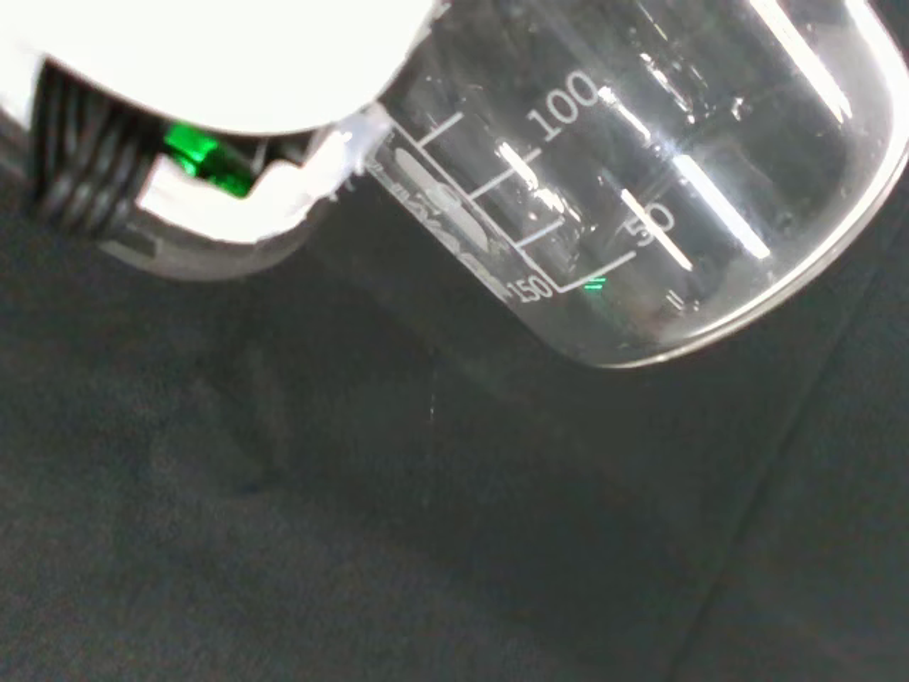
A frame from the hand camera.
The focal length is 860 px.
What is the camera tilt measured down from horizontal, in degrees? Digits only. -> 60
